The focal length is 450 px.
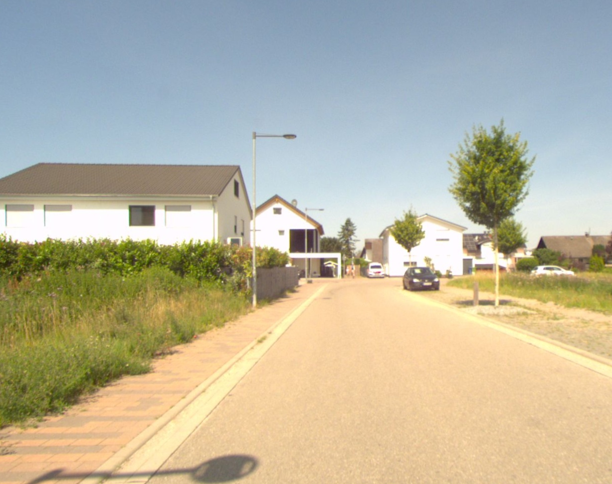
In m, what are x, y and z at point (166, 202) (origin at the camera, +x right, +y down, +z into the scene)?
(-8.27, -2.36, 30.19)

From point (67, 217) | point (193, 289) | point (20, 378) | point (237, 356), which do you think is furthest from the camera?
point (67, 217)

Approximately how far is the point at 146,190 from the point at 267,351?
944 inches

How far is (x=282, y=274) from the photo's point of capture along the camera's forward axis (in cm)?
2514

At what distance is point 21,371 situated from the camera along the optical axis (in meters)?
5.36

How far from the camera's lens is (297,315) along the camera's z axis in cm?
1553

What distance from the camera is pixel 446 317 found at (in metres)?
13.2

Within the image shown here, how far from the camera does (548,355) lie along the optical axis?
23.5ft

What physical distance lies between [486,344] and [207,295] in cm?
903

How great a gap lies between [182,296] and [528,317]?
1018 centimetres

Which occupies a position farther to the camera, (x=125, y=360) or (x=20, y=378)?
(x=125, y=360)

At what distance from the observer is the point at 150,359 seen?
793 centimetres

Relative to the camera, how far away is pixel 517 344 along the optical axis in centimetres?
825

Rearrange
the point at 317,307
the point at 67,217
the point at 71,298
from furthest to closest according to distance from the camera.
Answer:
the point at 67,217 → the point at 317,307 → the point at 71,298

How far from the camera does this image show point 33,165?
121 ft

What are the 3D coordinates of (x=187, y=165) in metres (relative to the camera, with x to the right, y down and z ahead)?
(-8.56, -5.72, 36.80)

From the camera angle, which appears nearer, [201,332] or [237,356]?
[237,356]

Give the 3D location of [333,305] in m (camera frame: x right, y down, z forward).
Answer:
(1.25, 2.63, 18.86)

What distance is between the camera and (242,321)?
45.6 feet

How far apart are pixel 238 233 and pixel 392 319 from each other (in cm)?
2431

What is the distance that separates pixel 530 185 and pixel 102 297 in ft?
39.6

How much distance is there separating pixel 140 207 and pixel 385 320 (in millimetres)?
21530

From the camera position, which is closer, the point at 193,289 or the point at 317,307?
the point at 193,289
